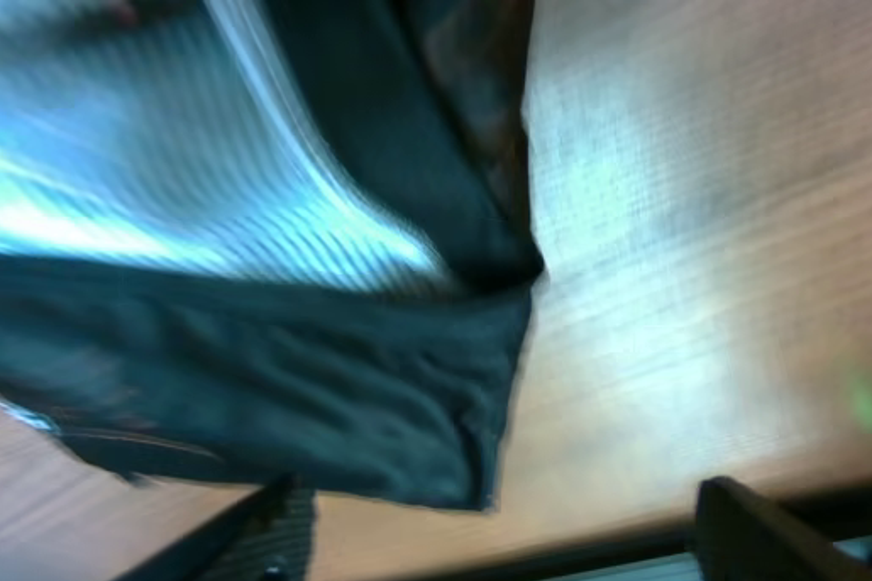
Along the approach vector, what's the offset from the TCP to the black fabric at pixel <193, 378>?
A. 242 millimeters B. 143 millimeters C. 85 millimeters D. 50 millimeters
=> C. 85 millimeters
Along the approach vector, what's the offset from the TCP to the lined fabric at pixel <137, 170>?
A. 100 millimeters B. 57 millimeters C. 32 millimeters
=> B. 57 millimeters
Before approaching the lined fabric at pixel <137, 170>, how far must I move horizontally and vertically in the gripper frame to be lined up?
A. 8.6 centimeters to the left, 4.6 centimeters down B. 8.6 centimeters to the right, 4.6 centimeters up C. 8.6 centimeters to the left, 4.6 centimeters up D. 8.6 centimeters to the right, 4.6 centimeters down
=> C. 8.6 centimeters to the left, 4.6 centimeters up
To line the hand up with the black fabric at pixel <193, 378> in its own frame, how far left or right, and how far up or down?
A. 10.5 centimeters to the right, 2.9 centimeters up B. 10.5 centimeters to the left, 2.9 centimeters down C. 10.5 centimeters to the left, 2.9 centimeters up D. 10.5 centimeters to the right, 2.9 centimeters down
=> B. 10.5 centimeters to the left, 2.9 centimeters down
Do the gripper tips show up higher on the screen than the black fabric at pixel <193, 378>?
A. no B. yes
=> A. no
